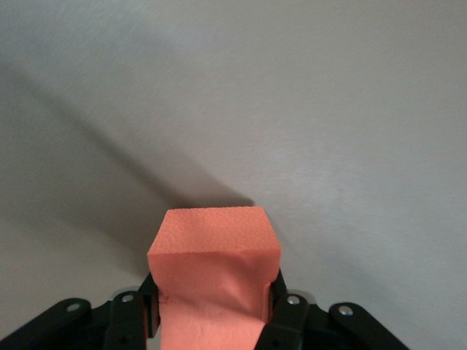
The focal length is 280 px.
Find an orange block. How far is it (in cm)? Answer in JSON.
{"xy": [214, 257], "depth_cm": 12.3}
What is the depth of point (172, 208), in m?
0.180
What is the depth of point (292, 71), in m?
0.171
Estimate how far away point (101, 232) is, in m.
0.178
